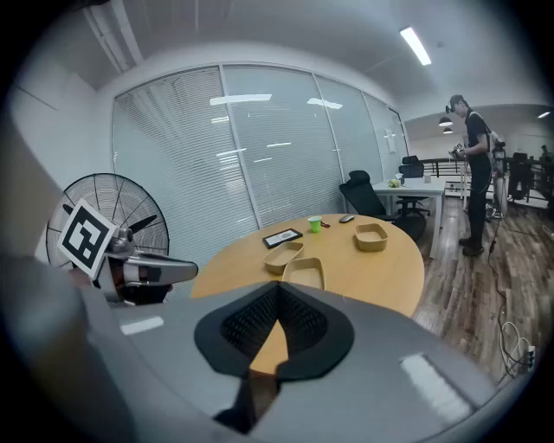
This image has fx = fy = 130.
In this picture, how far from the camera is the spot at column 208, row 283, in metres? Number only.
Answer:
0.467
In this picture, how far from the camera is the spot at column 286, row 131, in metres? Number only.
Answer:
1.130
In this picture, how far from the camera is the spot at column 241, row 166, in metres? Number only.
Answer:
1.027
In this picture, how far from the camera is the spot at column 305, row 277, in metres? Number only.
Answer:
0.382
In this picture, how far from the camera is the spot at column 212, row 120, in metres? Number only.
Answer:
0.875
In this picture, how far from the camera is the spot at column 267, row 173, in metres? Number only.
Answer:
1.118
